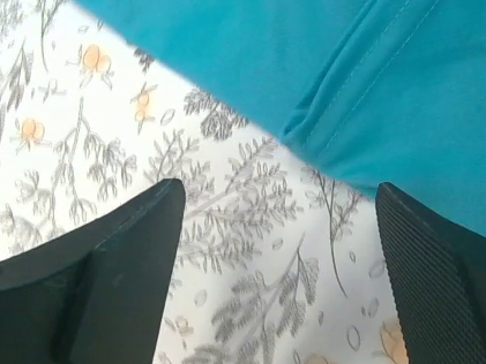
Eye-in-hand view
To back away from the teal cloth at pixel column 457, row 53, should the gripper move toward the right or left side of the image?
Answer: left
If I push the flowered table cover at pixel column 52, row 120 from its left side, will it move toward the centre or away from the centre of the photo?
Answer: toward the centre
